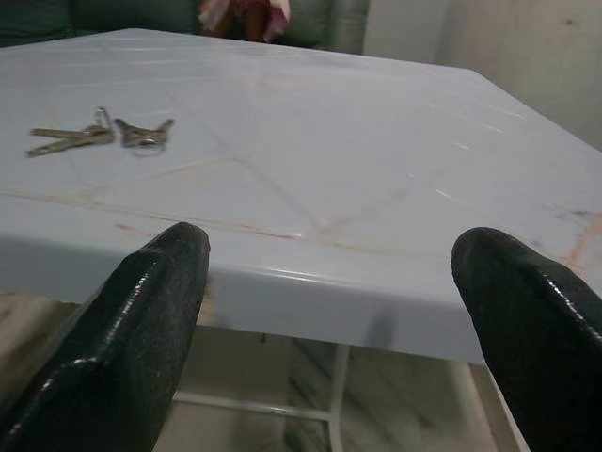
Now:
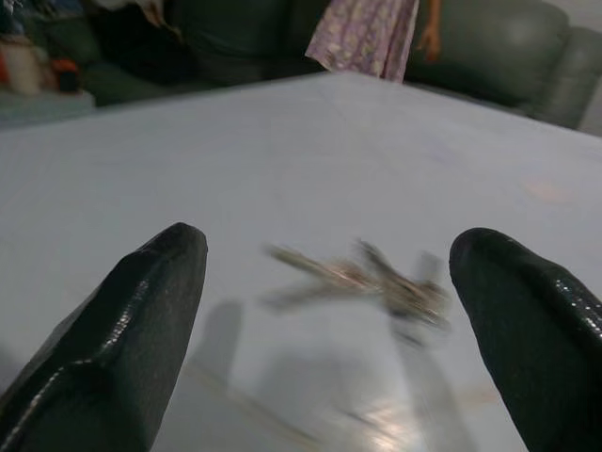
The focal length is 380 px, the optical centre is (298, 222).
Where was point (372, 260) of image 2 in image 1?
[115, 124]
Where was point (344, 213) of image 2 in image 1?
[102, 109]
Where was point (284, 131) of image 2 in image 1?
[55, 72]
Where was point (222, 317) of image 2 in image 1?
out of view
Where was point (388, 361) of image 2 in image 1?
[116, 164]
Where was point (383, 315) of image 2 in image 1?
[118, 148]
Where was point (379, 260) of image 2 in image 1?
[123, 126]
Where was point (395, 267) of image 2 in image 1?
[135, 127]
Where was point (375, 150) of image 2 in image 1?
[144, 76]
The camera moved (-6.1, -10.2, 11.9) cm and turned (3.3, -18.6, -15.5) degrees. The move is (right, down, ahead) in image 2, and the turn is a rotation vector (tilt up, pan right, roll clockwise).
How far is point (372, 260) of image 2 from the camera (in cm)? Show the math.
Match in image 1: (115, 124)
Lens distortion: small
Corrected for the turn = (115, 124) rotated by (-3.3, 18.6, 15.5) degrees = (277, 129)
Shift in y = 129 - 260 = -131 px
Pixels from centre = 129 - 222 = -93 px
Depth = (focal length * move down - pixels from centre * move ahead) / shift = (380 * (-10.2) - (-93) * 11.9) / (-131) = (-3876 - (-1106.7)) / (-131) = -2769.3 / (-131) = 21.1 cm
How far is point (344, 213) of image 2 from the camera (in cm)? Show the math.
Match in image 1: (102, 109)
Lens distortion: small
Corrected for the turn = (102, 109) rotated by (-3.3, 18.6, 15.5) degrees = (270, 114)
Shift in y = 114 - 213 = -99 px
Pixels from centre = 114 - 222 = -108 px
Depth = (focal length * move down - pixels from centre * move ahead) / shift = (380 * (-10.2) - (-108) * 11.9) / (-99) = (-3876 - (-1285.2)) / (-99) = -2590.8 / (-99) = 26.2 cm
